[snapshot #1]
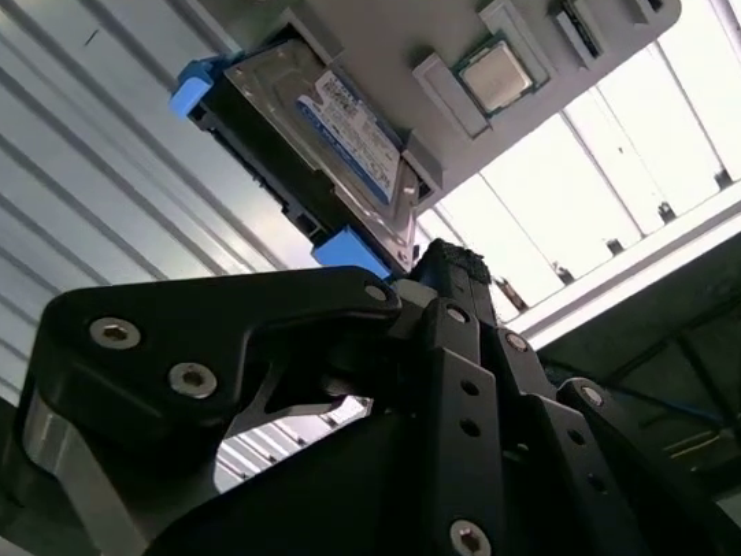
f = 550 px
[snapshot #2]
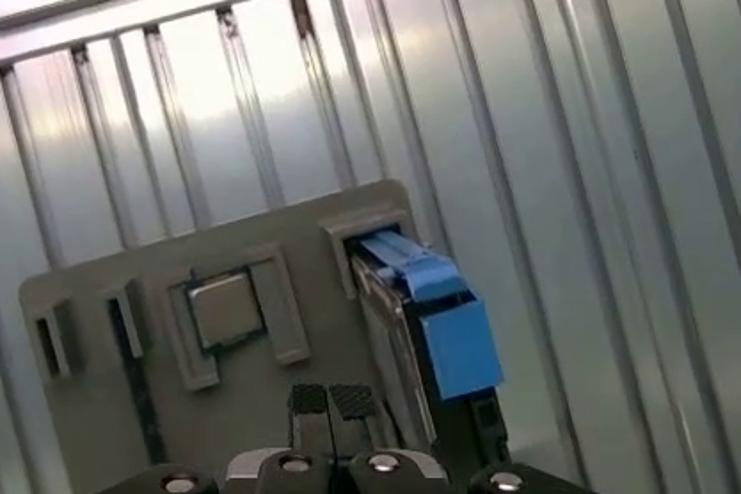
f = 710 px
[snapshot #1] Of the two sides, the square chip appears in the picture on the right.
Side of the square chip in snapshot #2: left.
